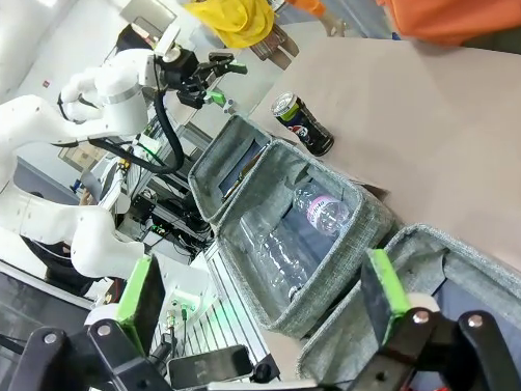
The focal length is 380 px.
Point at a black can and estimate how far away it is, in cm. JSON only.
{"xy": [291, 113], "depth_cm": 67.6}
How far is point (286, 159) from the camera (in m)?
0.696
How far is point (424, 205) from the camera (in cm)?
47.1
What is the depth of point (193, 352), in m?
0.908
